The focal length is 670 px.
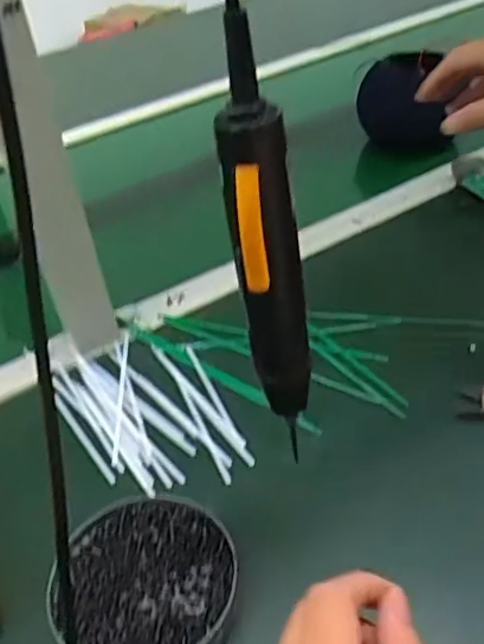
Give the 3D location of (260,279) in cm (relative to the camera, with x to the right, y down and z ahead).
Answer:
(0.9, -2.0, 31.6)

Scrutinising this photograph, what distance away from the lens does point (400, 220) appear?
2.331ft

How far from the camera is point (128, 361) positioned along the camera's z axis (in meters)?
0.580

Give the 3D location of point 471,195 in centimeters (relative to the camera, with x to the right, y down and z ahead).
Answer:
(24.6, -13.5, 71.5)

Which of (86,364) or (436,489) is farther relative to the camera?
(86,364)

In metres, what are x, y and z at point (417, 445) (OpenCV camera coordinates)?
(0.128, 0.090, 0.486)

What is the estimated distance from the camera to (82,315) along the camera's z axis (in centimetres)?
60.0

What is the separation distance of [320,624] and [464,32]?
1256 mm

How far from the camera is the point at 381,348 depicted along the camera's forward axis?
56.8cm

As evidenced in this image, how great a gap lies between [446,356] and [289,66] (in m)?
0.718

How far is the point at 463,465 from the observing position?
0.473 metres

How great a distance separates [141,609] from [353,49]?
995mm

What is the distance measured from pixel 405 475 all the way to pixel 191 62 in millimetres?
809

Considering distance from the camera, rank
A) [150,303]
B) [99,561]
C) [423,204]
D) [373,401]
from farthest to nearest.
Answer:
[423,204]
[150,303]
[373,401]
[99,561]

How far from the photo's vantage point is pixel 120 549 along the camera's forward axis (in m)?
0.429

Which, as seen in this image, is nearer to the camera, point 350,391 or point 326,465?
point 326,465

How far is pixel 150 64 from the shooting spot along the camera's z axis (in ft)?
3.572

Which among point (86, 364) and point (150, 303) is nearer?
point (86, 364)

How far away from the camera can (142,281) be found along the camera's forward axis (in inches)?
32.08

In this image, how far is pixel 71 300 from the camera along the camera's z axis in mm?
593

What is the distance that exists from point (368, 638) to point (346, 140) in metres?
0.667

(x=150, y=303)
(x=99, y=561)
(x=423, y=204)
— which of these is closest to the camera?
(x=99, y=561)

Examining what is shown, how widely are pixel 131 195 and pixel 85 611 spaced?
0.502 m
